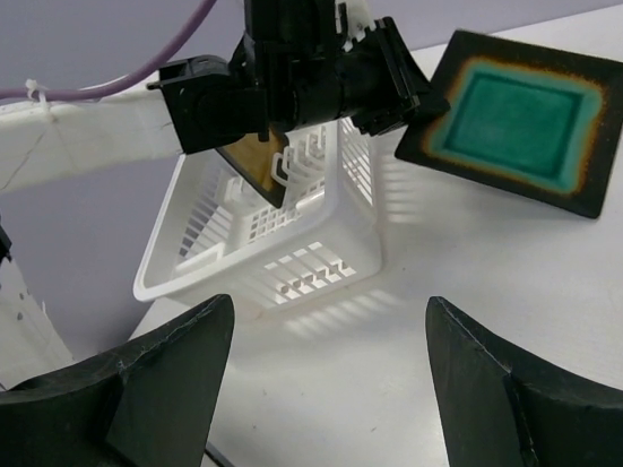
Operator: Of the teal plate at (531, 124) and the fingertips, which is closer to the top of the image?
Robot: The teal plate at (531, 124)
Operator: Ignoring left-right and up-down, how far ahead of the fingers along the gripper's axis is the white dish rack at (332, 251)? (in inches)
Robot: About 8.3in
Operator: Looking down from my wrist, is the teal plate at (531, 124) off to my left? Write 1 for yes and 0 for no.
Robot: 0
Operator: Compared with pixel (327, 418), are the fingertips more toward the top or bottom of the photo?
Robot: Top
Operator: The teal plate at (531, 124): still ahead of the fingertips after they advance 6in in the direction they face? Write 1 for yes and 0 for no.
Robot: 1
